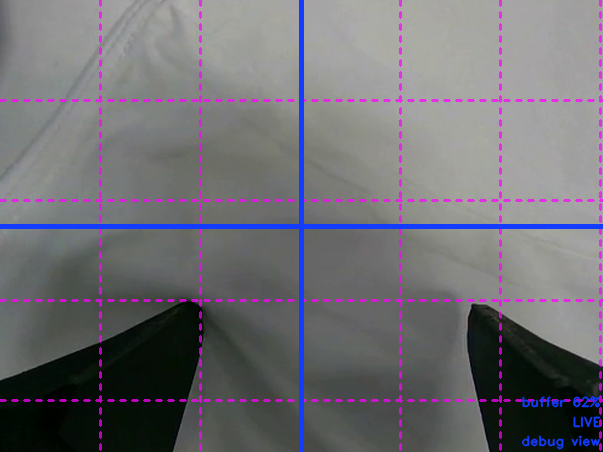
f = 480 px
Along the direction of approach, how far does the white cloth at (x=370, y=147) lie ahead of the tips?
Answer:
1.5 in.
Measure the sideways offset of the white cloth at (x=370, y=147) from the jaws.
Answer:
Right by 0.5 in.
